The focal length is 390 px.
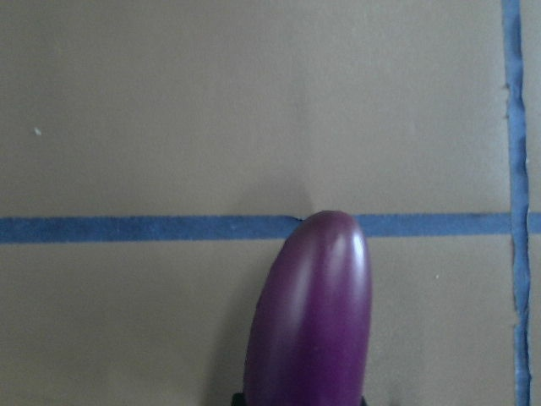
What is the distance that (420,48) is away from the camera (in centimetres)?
18.1

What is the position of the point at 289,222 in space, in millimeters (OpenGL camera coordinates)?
(8, -7, -170)

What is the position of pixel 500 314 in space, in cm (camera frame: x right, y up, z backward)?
(10.8, -5.1, -18.4)

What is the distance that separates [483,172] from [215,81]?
0.427 ft

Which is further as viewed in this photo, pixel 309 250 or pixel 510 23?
pixel 510 23

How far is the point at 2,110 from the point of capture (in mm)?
153

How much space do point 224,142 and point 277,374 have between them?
0.093 metres

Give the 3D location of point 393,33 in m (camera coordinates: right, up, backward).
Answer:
(0.056, 0.079, -0.179)

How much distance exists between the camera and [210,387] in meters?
0.162

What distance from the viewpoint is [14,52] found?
154mm

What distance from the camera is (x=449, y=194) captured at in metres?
0.182

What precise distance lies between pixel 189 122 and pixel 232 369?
0.342ft

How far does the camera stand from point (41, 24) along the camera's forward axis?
0.156m

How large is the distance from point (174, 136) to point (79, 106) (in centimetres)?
3.9

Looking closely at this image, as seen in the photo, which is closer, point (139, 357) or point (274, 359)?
point (274, 359)

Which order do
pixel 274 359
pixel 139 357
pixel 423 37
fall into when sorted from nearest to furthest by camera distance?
pixel 274 359, pixel 139 357, pixel 423 37

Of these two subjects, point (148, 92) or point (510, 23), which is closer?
point (148, 92)

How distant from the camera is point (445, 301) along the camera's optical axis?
180 mm

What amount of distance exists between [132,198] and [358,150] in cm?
9.9

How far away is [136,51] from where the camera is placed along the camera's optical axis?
16.1cm

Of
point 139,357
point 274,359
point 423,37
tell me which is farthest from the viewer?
point 423,37

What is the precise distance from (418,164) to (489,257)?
5.6cm

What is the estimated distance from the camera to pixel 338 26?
17.5 centimetres
